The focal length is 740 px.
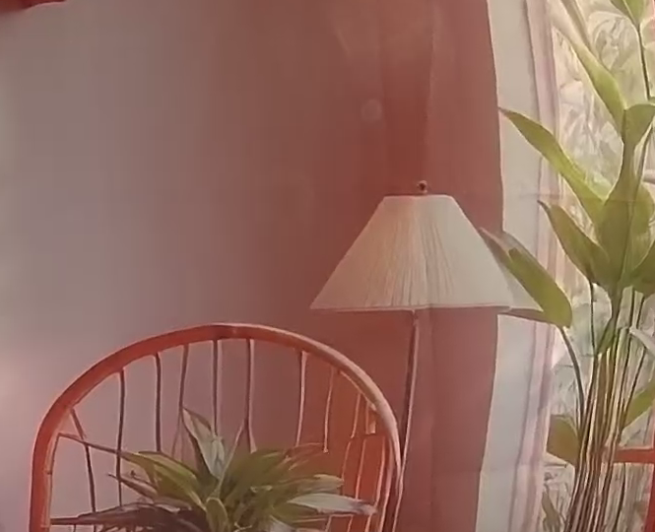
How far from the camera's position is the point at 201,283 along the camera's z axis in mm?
725

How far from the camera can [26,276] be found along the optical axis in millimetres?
671

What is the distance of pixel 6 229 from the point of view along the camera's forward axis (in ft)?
2.167

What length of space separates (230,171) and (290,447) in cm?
29.6

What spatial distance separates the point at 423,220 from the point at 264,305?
0.196m

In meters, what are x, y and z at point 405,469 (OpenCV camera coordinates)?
(0.095, 0.228, 0.826)

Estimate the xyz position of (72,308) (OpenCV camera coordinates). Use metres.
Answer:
(-0.247, 0.040, 0.688)

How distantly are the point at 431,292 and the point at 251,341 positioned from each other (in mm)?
207

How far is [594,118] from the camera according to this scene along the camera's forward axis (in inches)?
33.81

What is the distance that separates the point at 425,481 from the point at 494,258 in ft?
0.876

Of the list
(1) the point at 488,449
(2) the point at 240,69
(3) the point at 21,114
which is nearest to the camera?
(3) the point at 21,114

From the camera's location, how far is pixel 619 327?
900mm

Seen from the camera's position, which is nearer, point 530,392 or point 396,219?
point 396,219

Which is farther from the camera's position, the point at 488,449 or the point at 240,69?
the point at 488,449

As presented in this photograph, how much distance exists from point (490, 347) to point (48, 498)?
20.42 inches

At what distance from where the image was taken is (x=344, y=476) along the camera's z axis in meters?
0.801

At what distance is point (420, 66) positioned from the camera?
777 mm

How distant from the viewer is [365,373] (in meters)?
0.792

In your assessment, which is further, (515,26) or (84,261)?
(515,26)

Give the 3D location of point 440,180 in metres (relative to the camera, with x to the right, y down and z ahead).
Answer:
(0.125, -0.093, 0.795)

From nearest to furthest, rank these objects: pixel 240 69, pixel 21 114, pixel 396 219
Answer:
1. pixel 21 114
2. pixel 240 69
3. pixel 396 219

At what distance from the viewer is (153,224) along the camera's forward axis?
70.5 cm

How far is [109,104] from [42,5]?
0.401 feet
